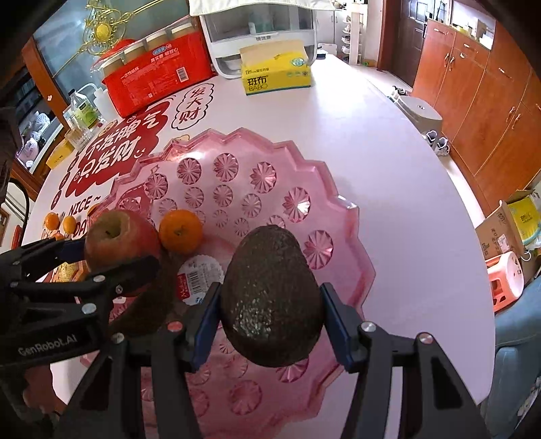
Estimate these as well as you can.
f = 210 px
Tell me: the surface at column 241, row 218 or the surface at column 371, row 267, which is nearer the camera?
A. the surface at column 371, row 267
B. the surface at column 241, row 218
A

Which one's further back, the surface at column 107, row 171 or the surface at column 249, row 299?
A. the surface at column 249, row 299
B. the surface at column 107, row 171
B

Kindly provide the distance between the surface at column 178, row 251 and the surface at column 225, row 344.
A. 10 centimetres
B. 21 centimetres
A

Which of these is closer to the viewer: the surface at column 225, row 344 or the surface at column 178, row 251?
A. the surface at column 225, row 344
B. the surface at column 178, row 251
A

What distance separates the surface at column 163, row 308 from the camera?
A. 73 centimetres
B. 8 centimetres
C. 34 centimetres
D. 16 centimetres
D

